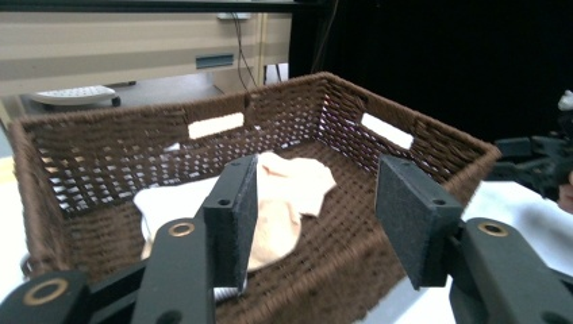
The scene depth at the surface at (519, 91) is 40.8 inches.
distance from the surface at (20, 265) to the surface at (188, 274) is roughly 11.9 inches
The surface at (556, 266) lies at roughly 13.3 inches from the camera.
Checking the surface at (188, 274) against the surface at (202, 168), the one with less depth is the surface at (188, 274).
Between the surface at (376, 235) and the surface at (20, 265), the lens is nearest to the surface at (376, 235).
